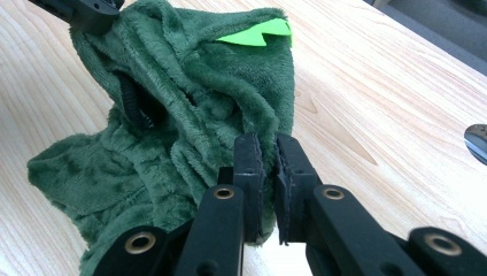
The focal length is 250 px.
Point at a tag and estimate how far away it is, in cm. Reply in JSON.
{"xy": [256, 33], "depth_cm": 11.8}
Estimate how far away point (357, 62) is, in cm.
28.2
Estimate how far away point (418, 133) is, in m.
0.24
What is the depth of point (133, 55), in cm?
12.3
